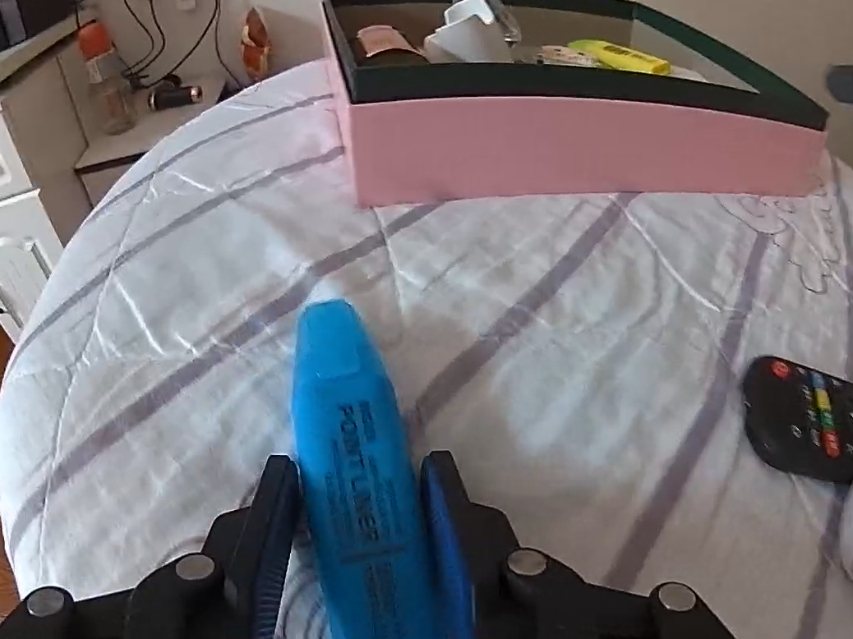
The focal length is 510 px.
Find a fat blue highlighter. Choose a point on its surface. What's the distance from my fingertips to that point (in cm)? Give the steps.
Where the fingertips would meet: at (353, 472), depth ≈ 13.1 cm
Fat blue highlighter: at (359, 522), depth ≈ 9.7 cm
Ahead = object depth − fingertip depth = 9.7 − 13.1 = -3.4 cm
Right of the fingertips ≈ 0.1 cm
Down from the fingertips ≈ 0.2 cm
Straight-line distance = √(ahead² + right² + down²) = √((-3.4)² + 0.1² + 0.2²) = 3.4 cm
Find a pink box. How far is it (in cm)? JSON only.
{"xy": [578, 161], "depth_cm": 19.4}
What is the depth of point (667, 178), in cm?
20.1
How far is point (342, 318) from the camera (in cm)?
13.2
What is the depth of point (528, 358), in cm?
14.2
